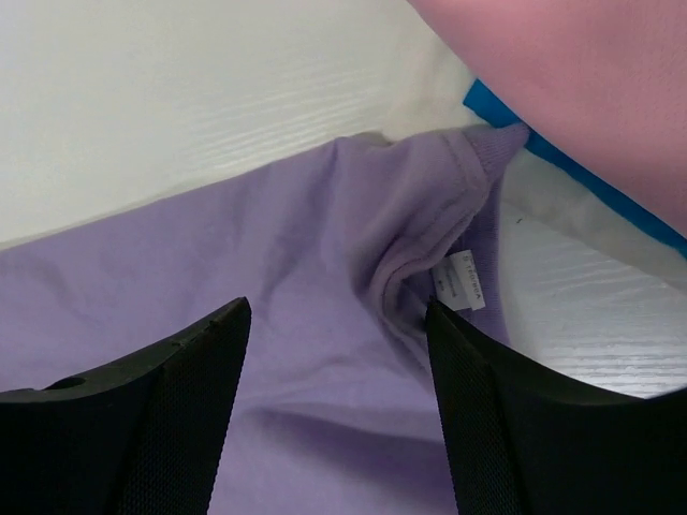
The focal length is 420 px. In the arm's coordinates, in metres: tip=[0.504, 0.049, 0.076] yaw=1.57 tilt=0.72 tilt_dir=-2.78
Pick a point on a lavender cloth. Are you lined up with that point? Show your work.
Lavender cloth: at (330, 235)
Spot straight below the gripper: (350, 296)
Gap right in the picture ~ -0.020 m
Gap up in the picture ~ 0.018 m
Picture right, in the arm's axes = (cos(yaw), sin(yaw)) = (cos(1.57), sin(1.57)) = (0.001, 1.000)
Picture up, in the arm's axes = (-sin(yaw), cos(yaw)) = (-1.000, 0.001)
Move = gap right * picture right + gap up * picture up = -0.020 * (0.001, 1.000) + 0.018 * (-1.000, 0.001) = (-0.018, -0.020) m
New position = tip + move = (0.504, 0.049) + (-0.018, -0.020) = (0.486, 0.029) m
Length of the move = sqrt((-0.018)**2 + (-0.020)**2) = 0.027 m
Lined up (within 0.02 m)? 0.027 >= 0.02, so no
